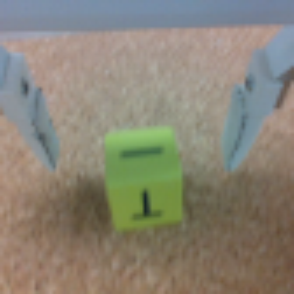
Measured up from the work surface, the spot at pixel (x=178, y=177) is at 3.3 cm.
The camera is 16.0 cm above the work surface.
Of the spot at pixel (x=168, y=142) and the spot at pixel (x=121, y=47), the spot at pixel (x=168, y=142) is higher.
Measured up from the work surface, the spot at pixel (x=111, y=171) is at 3.5 cm.
